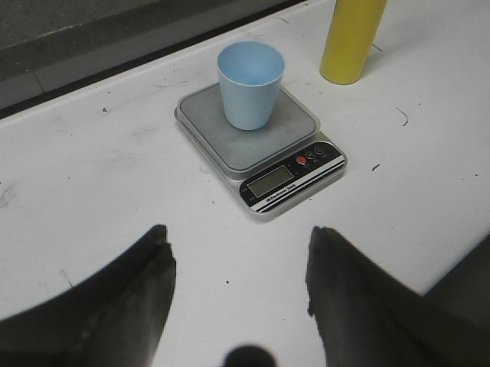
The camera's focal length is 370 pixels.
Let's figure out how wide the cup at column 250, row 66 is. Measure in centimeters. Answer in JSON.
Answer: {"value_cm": 6.5}
